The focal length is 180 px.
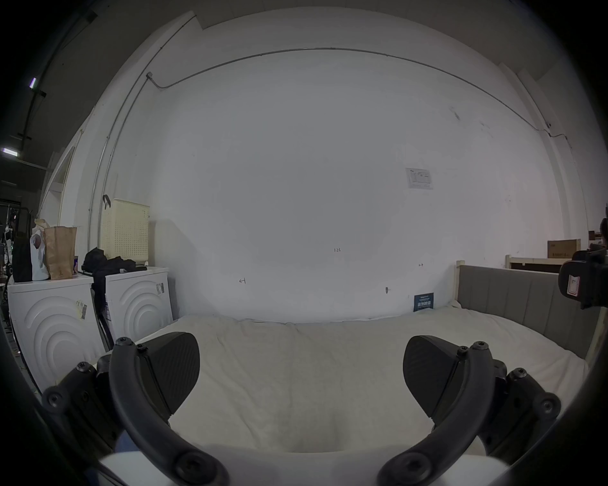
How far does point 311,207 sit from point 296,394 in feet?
3.381

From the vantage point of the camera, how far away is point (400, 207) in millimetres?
1153

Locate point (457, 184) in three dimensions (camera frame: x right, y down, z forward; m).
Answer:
(1.282, -0.491, 1.125)

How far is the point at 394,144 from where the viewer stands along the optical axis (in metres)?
1.172

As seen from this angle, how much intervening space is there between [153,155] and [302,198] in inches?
64.65

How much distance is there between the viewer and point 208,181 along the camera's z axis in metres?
1.250

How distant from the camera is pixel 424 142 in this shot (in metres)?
1.156

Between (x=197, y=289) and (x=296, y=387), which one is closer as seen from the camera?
(x=296, y=387)

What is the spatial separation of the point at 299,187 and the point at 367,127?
0.741 m

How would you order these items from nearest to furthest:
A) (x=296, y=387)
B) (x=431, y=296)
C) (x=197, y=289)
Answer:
(x=296, y=387) < (x=431, y=296) < (x=197, y=289)

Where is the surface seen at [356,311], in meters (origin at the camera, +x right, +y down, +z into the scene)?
(0.353, 0.456, 1.137)

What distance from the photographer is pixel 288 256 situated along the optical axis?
1.185 m

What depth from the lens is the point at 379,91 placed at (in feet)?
3.918

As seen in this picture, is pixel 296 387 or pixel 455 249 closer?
pixel 296 387

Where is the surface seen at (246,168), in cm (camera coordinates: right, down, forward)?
(-41.9, -54.6, 123.1)

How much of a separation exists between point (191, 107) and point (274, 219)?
158.1cm

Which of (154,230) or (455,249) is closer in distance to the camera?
(455,249)

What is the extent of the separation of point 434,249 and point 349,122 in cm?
115.4

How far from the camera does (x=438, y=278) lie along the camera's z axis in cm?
110.9

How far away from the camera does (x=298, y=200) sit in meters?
1.198

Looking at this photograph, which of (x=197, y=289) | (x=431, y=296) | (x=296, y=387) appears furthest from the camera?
(x=197, y=289)

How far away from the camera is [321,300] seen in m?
1.156

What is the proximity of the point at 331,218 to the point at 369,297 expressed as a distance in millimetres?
588
